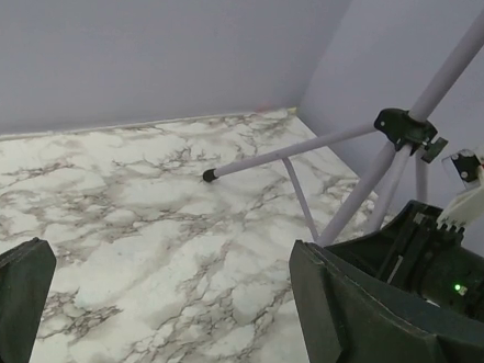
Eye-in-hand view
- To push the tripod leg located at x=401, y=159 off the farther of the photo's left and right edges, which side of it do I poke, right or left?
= right
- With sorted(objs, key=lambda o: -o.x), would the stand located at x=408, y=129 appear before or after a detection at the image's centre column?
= before
